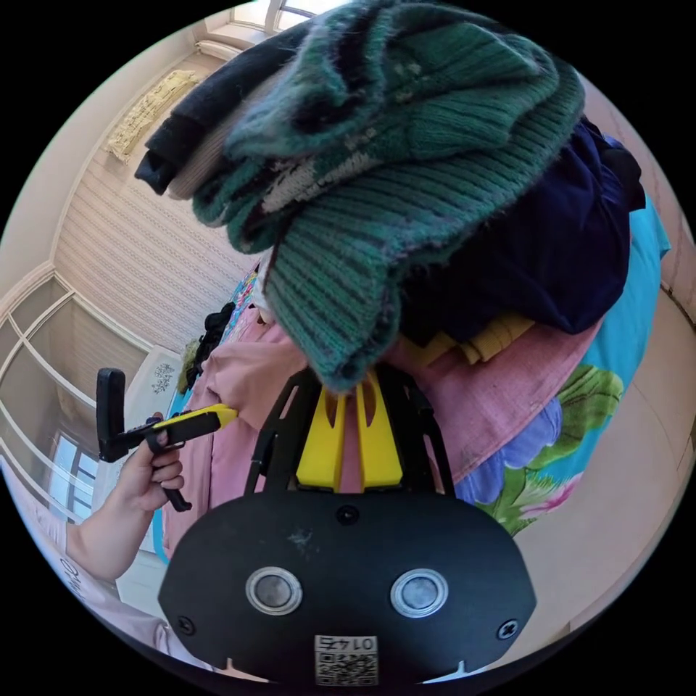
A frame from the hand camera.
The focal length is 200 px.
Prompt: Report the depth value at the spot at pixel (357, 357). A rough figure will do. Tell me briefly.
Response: Measured from the camera, the spot at pixel (357, 357) is 8 cm away.

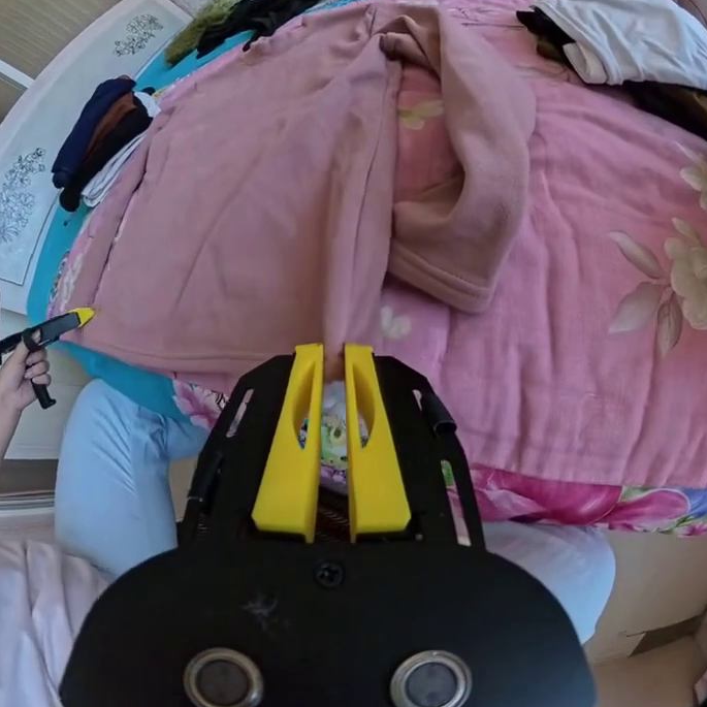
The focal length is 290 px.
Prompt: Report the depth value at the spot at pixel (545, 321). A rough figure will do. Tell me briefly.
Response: Measured from the camera, the spot at pixel (545, 321) is 15 cm away.

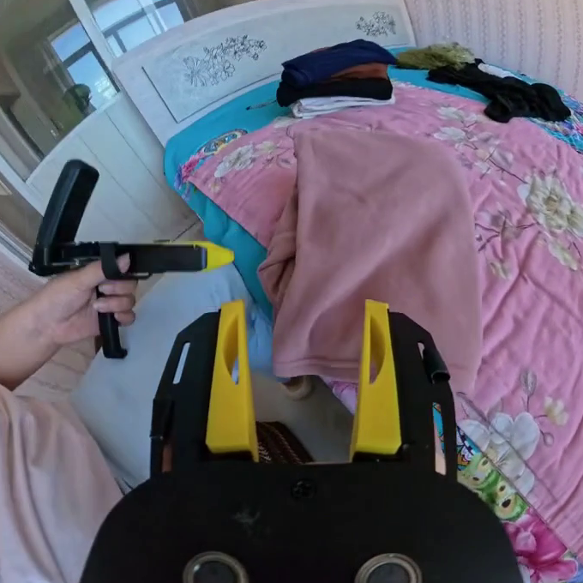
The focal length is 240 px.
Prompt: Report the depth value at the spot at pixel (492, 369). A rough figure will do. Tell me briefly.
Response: Measured from the camera, the spot at pixel (492, 369) is 17 cm away.

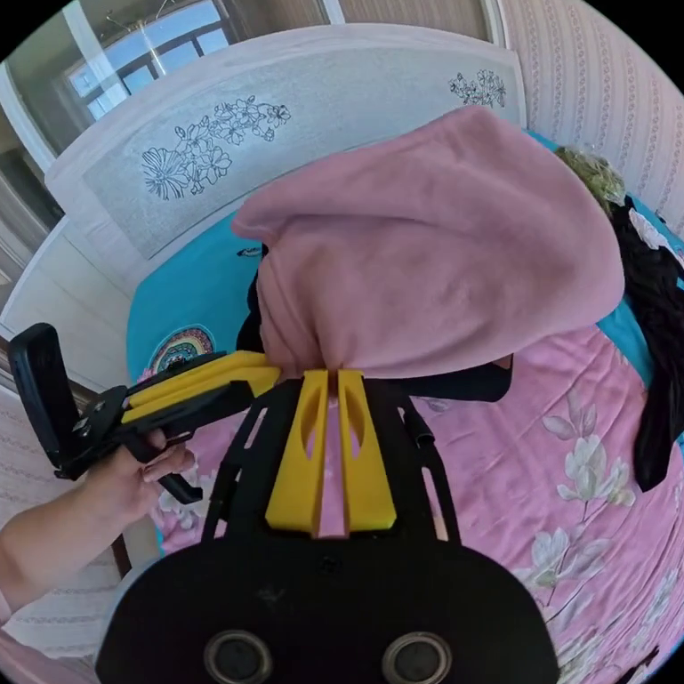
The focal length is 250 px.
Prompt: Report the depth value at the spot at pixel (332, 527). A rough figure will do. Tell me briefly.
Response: Measured from the camera, the spot at pixel (332, 527) is 22 cm away.

